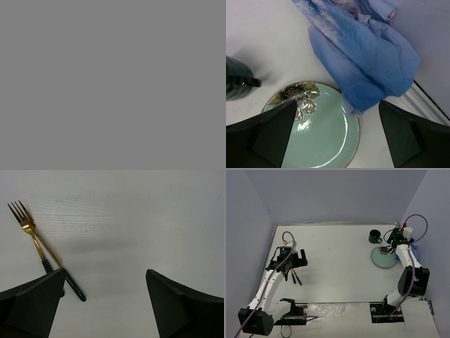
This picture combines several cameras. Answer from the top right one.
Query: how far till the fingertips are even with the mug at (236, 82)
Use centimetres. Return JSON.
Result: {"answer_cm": 6.0}
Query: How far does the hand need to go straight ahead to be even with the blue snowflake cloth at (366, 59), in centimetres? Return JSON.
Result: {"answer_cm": 11.4}
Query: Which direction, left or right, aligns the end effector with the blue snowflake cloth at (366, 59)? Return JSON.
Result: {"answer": "right"}
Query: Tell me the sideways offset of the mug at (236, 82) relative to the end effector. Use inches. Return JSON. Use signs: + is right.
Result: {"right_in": -6.3}
